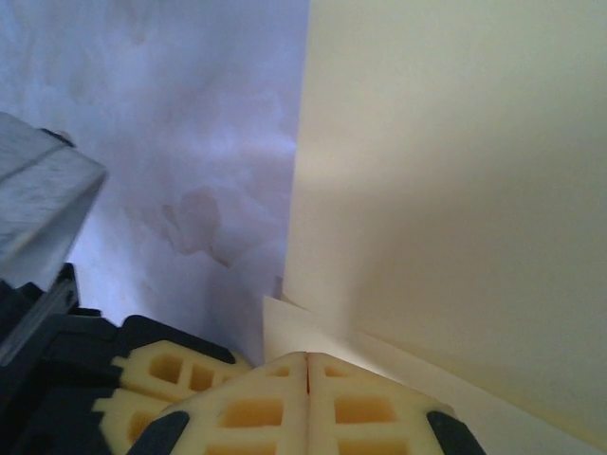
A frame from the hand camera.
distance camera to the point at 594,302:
0.067 m
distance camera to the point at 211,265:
0.142 m
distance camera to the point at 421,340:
0.091 m
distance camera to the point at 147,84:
0.150 m
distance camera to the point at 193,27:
0.126 m
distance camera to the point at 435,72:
0.078 m
